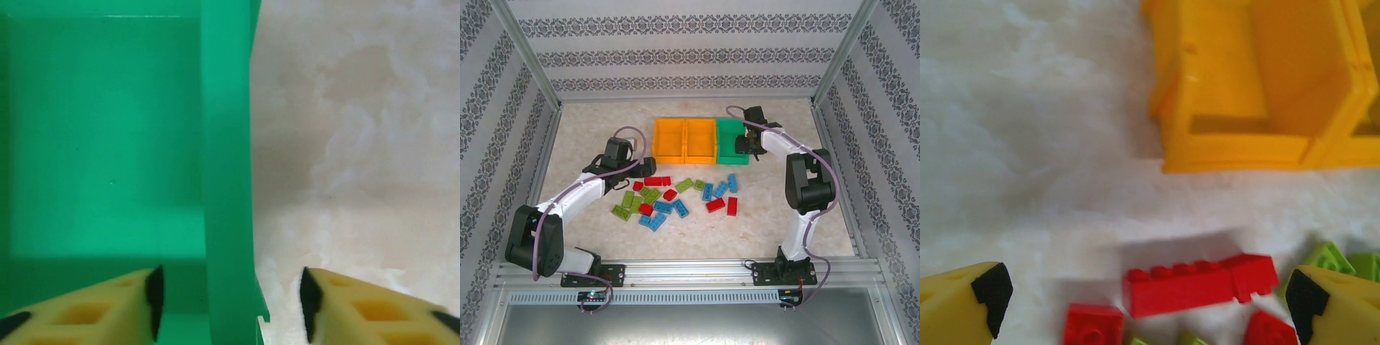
### Work out how much the end effector should move sideways and vertically to point at the green bin at column 226, row 180. Report lengths in cm.
left: 0.1 cm, then up: 4.7 cm

